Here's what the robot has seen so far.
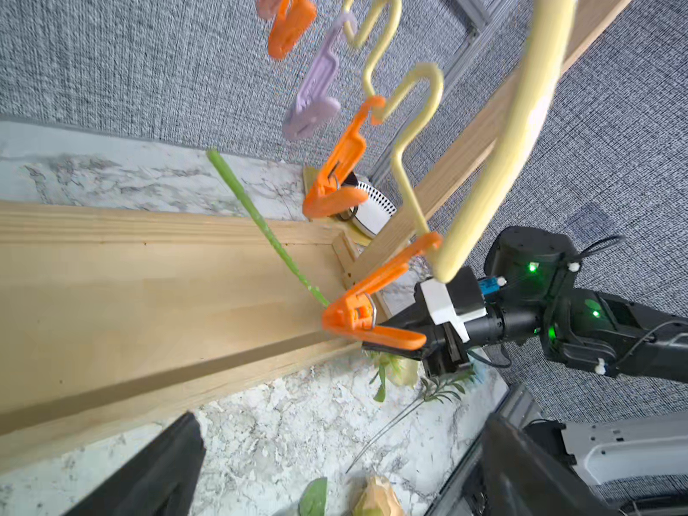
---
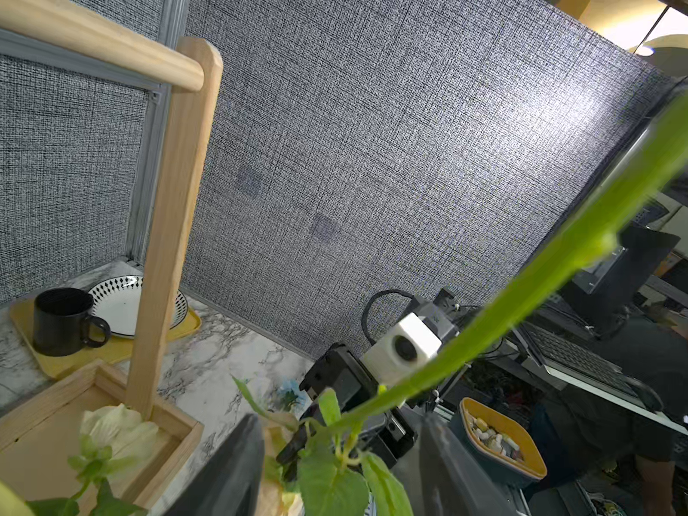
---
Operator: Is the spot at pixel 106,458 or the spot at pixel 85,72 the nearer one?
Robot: the spot at pixel 106,458
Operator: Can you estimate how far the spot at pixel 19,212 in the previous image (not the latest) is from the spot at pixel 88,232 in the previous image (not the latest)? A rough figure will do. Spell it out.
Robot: six centimetres
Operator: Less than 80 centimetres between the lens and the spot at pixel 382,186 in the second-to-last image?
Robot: no
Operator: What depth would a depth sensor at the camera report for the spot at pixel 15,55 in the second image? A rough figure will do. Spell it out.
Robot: forty-two centimetres
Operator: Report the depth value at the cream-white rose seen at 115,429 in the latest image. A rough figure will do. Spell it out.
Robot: thirty centimetres
